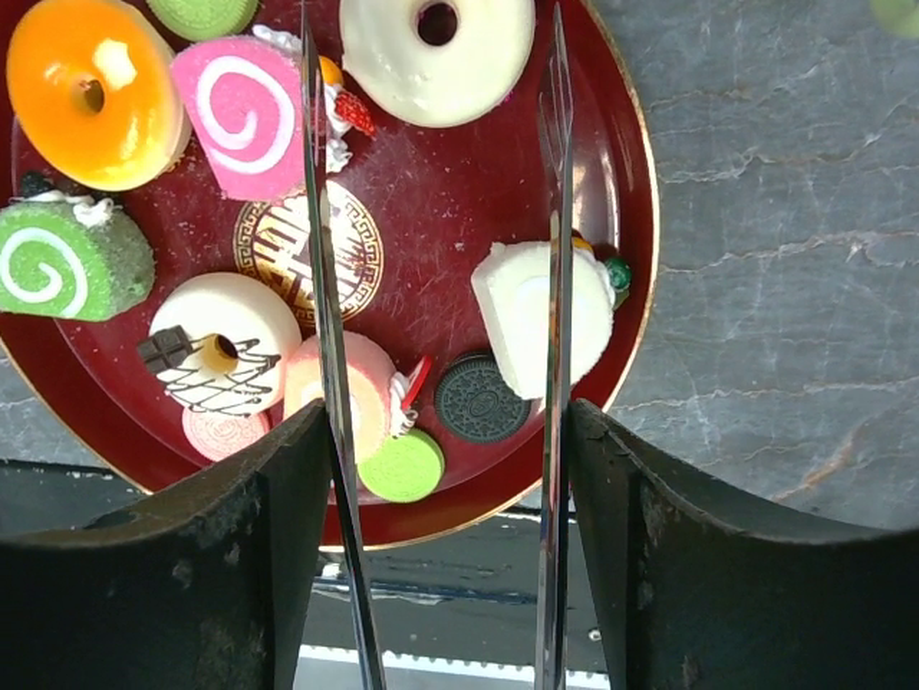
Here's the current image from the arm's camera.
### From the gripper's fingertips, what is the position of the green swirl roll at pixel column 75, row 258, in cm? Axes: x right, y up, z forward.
(-15.6, 5.4, 8.2)

